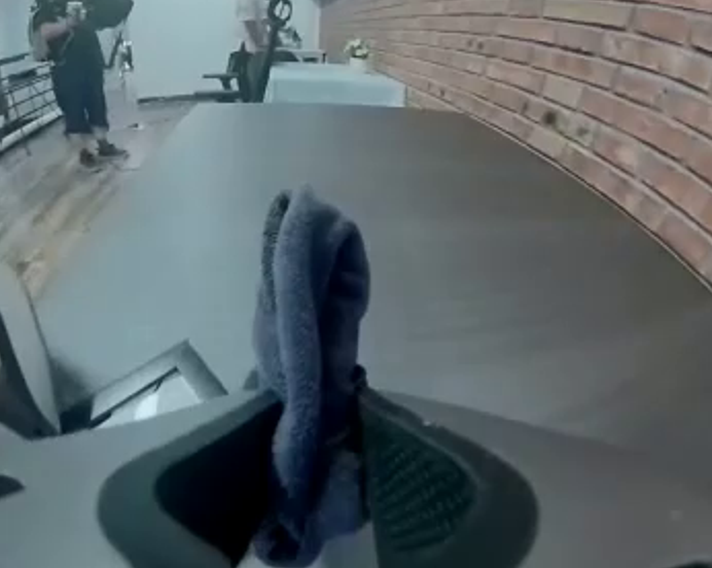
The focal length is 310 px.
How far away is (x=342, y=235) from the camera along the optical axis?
0.101 m

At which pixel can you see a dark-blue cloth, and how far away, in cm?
[309,305], 9.3 cm

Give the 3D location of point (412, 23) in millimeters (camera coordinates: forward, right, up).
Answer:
(1071, 278, 1106)

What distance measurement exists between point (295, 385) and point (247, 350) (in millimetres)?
129

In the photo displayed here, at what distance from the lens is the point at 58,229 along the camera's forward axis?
1354mm

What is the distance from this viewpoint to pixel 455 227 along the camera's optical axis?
1.155 feet

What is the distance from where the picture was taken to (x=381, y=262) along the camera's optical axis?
0.290 metres

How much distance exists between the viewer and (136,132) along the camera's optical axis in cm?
252.7

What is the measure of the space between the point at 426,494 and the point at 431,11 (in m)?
1.398

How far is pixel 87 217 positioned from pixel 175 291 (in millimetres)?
1985

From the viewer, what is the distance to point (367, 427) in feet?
0.311

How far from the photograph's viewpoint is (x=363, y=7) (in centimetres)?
159.0

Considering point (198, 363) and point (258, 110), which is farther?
point (258, 110)

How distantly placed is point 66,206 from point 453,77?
92.67 inches

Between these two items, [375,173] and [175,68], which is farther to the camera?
[175,68]

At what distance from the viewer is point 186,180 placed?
360mm

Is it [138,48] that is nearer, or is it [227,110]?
[227,110]

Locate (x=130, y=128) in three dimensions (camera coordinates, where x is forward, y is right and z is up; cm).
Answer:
(263.0, -247.4, 167.3)
